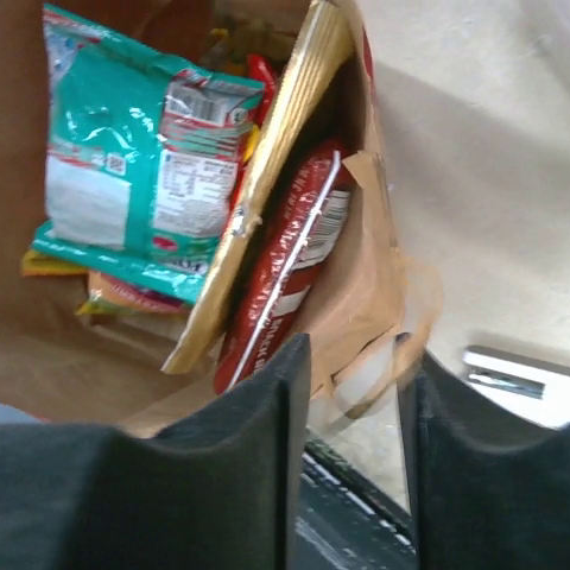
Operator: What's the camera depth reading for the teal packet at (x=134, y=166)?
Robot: 30.7 centimetres, roughly.
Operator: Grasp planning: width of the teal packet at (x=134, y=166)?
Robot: Something like 12.2 centimetres.
